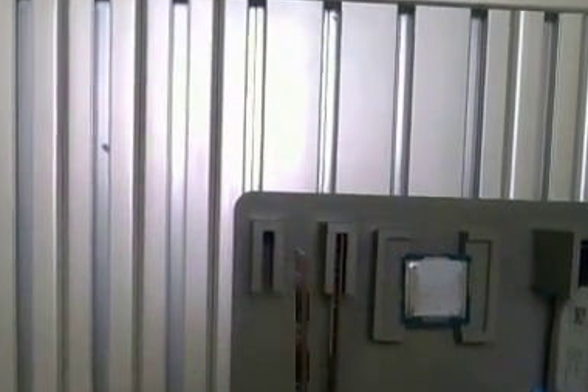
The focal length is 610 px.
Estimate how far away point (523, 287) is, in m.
0.33
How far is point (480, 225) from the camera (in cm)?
32.1
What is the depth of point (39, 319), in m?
0.32
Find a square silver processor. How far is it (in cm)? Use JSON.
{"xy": [435, 281], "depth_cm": 31.2}
